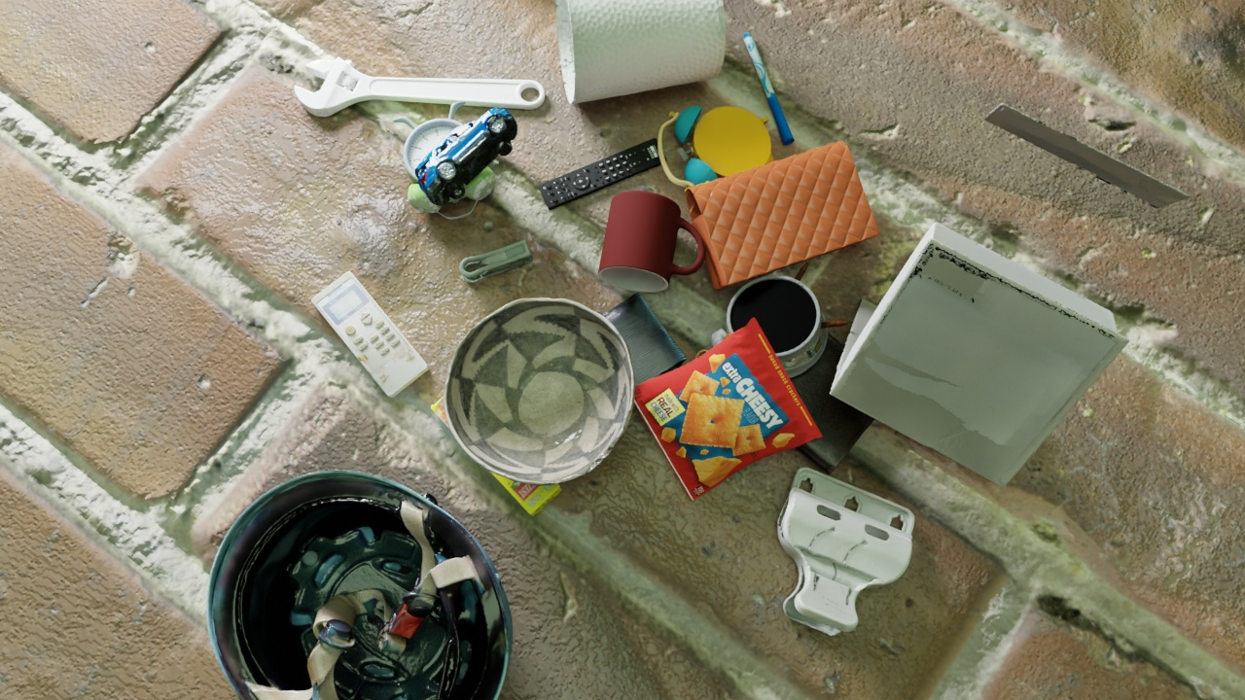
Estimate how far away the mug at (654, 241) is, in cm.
90.8
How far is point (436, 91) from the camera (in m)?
0.975
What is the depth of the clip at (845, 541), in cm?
84.8
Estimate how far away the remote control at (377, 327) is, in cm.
91.7
